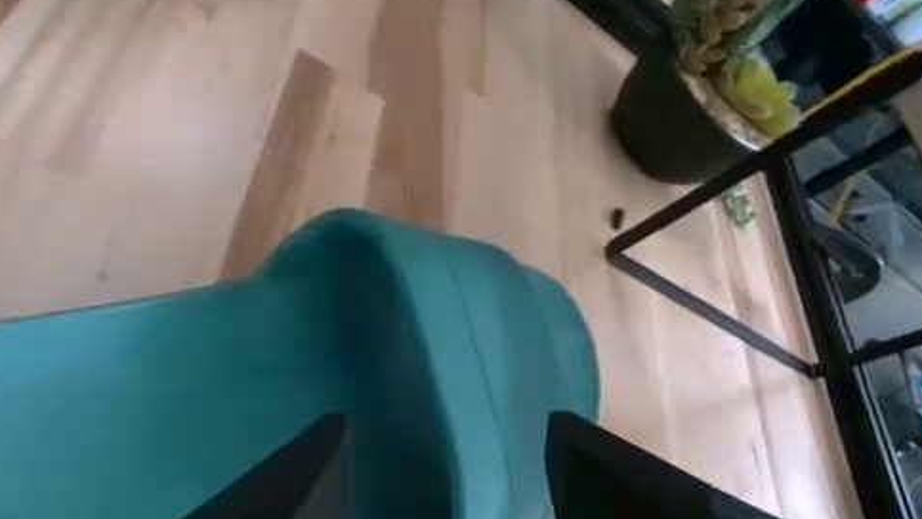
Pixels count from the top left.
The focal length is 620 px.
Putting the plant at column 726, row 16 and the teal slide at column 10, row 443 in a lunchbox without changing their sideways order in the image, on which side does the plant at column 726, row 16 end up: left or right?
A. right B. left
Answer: A.
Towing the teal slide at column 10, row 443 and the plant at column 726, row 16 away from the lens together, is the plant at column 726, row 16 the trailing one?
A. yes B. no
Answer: B.
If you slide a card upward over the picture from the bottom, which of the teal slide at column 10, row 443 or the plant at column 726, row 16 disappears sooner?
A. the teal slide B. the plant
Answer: A.
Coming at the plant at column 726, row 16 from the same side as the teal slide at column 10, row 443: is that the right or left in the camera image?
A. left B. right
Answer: A.
